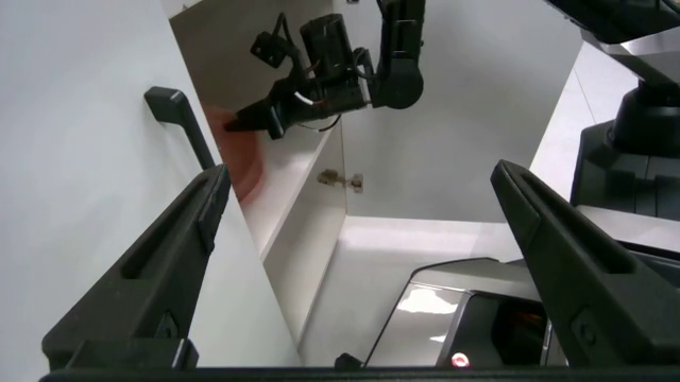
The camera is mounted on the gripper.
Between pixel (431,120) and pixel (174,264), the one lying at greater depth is pixel (431,120).
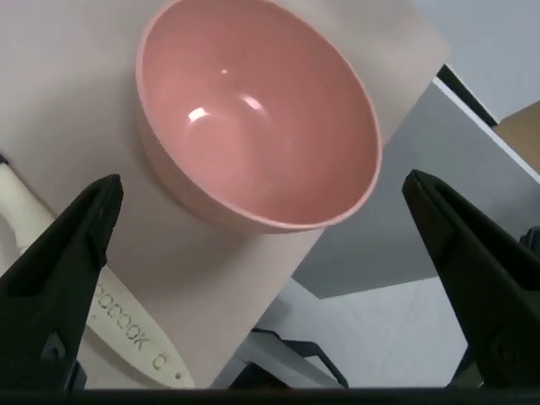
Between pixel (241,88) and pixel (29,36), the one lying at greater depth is pixel (241,88).
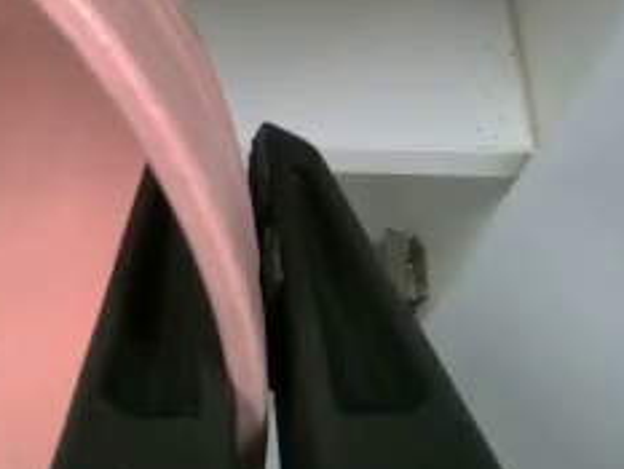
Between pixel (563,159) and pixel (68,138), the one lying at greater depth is pixel (563,159).
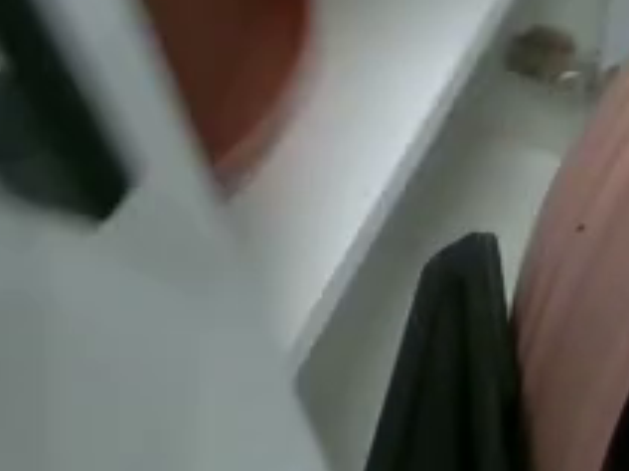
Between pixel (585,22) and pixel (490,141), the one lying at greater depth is pixel (490,141).
